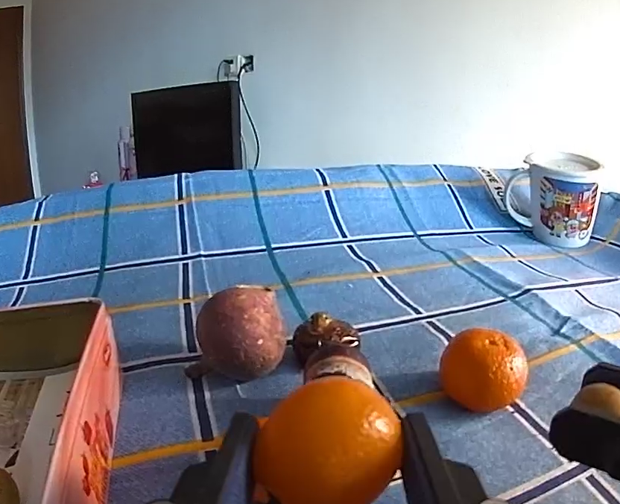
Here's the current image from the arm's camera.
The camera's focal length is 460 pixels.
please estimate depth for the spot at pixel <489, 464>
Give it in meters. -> It's roughly 0.174 m from the lens.
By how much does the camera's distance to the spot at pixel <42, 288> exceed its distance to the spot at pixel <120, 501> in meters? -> Just about 0.197 m.
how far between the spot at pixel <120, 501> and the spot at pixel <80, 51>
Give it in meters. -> Roughly 3.385 m.
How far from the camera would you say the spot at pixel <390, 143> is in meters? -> It's about 1.446 m away.
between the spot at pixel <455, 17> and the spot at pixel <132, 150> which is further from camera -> The spot at pixel <132, 150> is the farther one.
